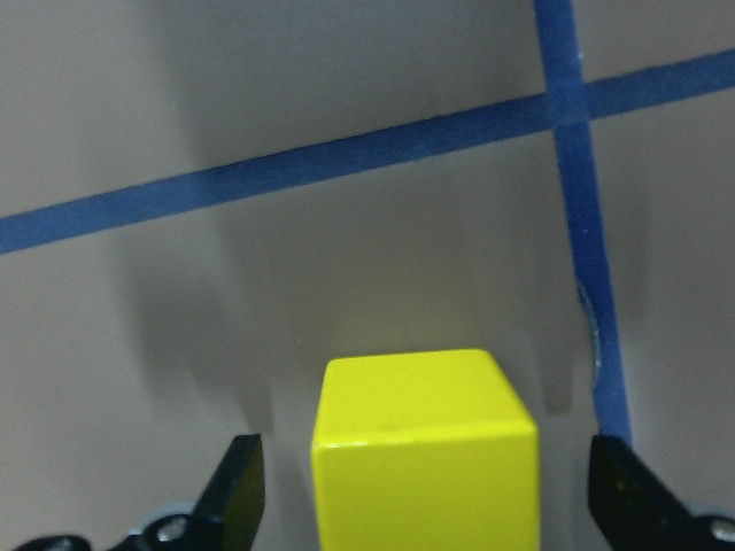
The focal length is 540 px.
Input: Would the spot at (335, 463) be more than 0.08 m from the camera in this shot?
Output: yep
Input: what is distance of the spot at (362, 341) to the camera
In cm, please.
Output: Approximately 17.1 cm.
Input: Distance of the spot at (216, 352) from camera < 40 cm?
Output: yep
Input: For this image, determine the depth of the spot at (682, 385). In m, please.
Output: Looks like 0.176 m.
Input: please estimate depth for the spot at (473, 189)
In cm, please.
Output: Roughly 16.0 cm from the viewpoint.
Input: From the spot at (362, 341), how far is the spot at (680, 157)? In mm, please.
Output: Straight line: 110 mm.
